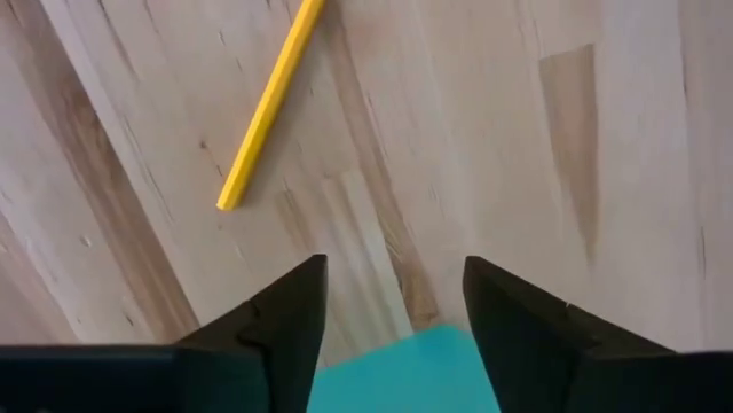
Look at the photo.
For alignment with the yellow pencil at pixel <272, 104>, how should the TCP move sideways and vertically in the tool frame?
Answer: left by 4.8 centimeters, then up by 4.4 centimeters
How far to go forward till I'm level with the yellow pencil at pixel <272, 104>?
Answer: 5.3 centimeters
